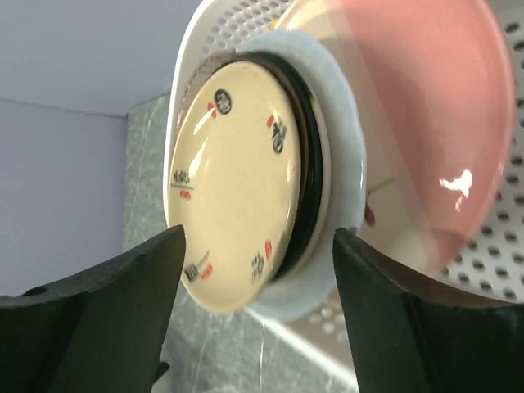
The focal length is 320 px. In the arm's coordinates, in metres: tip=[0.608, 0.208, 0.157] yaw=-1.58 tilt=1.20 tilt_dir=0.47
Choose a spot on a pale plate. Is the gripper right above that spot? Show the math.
Pale plate: at (235, 176)
Spot straight below the gripper: (290, 233)
Offset right in the image ~ -0.052 m
Offset up in the image ~ 0.036 m
Image right, in the arm's axes = (cos(yaw), sin(yaw)) = (cos(-1.58), sin(-1.58)) = (-0.009, -1.000)
Image up, in the arm's axes = (-sin(yaw), cos(yaw)) = (1.000, -0.009)
Move = offset right * image right + offset up * image up = -0.052 * (-0.009, -1.000) + 0.036 * (1.000, -0.009) = (0.036, 0.052) m
Target = tip + move = (0.608, 0.208) + (0.036, 0.052) = (0.644, 0.260) m
Distance to move = sqrt(0.036**2 + 0.052**2) = 0.063 m
Lined up (within 0.02 m)? 0.063 >= 0.02, so no
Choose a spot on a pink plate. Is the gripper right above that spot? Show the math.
Pink plate: at (426, 65)
Spot straight below the gripper: (290, 233)
Offset right in the image ~ 0.055 m
Offset up in the image ~ 0.082 m
Image right, in the arm's axes = (cos(yaw), sin(yaw)) = (cos(-1.58), sin(-1.58)) = (-0.009, -1.000)
Image up, in the arm's axes = (-sin(yaw), cos(yaw)) = (1.000, -0.009)
Move = offset right * image right + offset up * image up = 0.055 * (-0.009, -1.000) + 0.082 * (1.000, -0.009) = (0.082, -0.056) m
Target = tip + move = (0.608, 0.208) + (0.082, -0.056) = (0.690, 0.152) m
Distance to move = sqrt(0.082**2 + (-0.056)**2) = 0.099 m
Lined up (within 0.02 m)? 0.099 >= 0.02, so no
